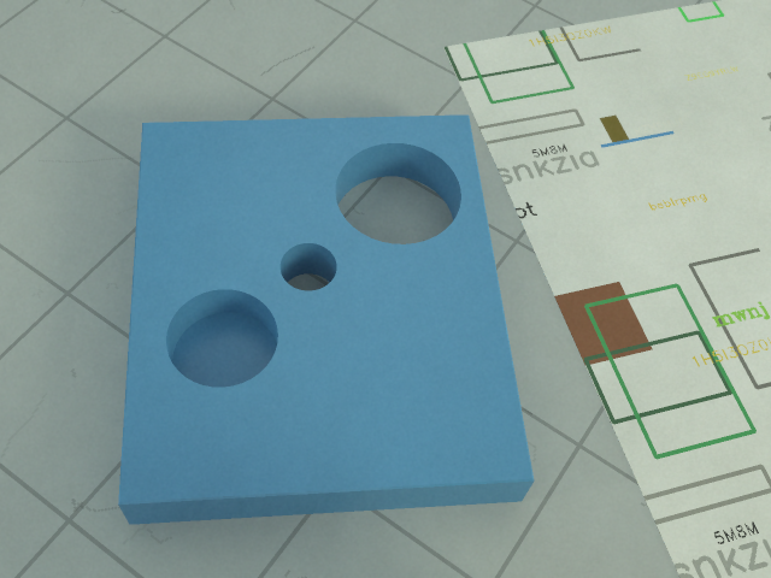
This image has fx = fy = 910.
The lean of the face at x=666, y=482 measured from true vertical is 90 deg.
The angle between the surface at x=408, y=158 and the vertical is 0 deg.
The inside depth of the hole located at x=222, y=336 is 14mm.
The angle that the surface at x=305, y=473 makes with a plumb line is 90 deg.
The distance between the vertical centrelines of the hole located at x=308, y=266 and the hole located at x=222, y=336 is 35mm.
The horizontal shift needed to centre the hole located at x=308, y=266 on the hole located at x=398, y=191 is 41mm.
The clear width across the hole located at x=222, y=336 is 32mm.
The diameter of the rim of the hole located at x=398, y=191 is 41mm.
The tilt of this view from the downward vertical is 32 deg.
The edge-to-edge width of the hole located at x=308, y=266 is 17mm.
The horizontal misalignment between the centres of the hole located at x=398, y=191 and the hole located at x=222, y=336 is 76mm.
